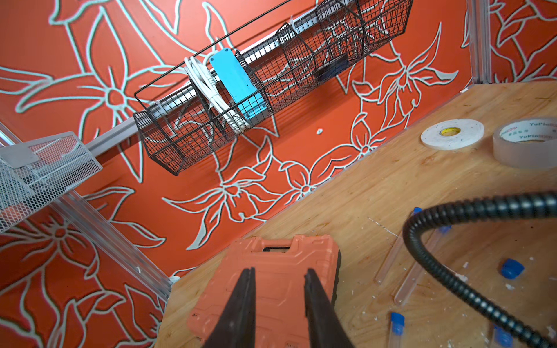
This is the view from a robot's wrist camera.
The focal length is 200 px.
Q: If the test tube at pixel x=380, y=277 were in the middle of the frame, which direction, right or left, would the camera turn to put the blue stopper at pixel x=511, y=270 there instead?
A: Right.
Q: Relative to the test tube at pixel x=380, y=277, is a leftward gripper move in the camera view a move toward or away from it?
A: Away from.
Q: Suppose the image were accidentally flipped top-to-bottom. On which side of centre would the blue stopper at pixel x=511, y=270 then be, left or right?
A: Right.
